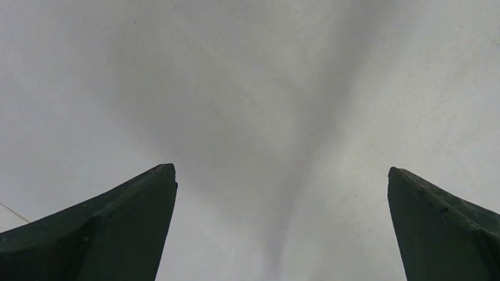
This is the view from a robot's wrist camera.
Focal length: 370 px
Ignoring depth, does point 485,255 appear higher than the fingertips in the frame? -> No.
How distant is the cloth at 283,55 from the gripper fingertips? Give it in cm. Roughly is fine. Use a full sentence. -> The straight-line distance between the gripper tips and the cloth at 283,55 is 7cm.
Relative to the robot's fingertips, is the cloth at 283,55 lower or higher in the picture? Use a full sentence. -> In the picture, the cloth at 283,55 appears higher than the robot's fingertips.
